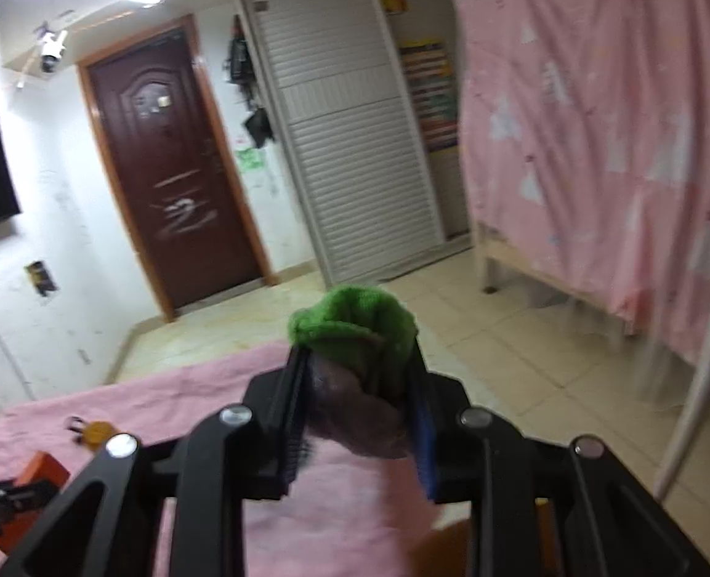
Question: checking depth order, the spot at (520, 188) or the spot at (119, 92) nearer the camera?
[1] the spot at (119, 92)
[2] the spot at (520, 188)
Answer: [2] the spot at (520, 188)

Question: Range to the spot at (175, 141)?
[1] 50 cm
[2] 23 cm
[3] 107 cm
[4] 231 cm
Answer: [4] 231 cm

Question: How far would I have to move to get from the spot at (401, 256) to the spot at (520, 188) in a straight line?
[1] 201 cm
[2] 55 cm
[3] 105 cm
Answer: [3] 105 cm

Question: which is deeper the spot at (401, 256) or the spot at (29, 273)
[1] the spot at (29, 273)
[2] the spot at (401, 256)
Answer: [2] the spot at (401, 256)

